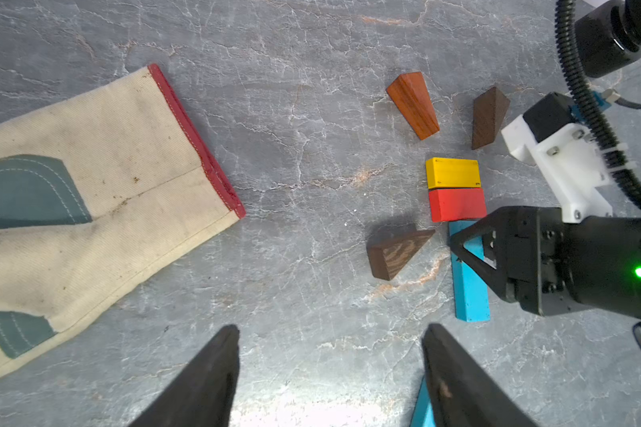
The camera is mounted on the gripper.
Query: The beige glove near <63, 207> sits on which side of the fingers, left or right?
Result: left
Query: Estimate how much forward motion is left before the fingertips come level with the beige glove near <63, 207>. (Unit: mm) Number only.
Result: 92
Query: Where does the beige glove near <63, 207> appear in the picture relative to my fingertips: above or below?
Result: above
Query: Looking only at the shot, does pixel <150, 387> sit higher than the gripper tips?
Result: no
